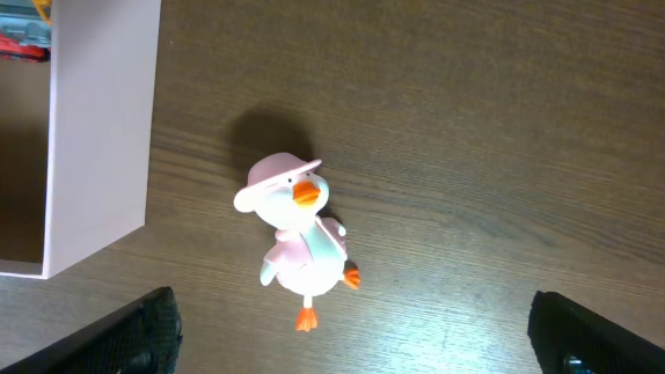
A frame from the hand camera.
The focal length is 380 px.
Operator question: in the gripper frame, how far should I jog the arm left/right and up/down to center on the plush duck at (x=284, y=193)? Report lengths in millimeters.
50 millimeters left; 46 millimeters down
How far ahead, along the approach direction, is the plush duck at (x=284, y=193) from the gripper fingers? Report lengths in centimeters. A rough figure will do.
15 centimeters
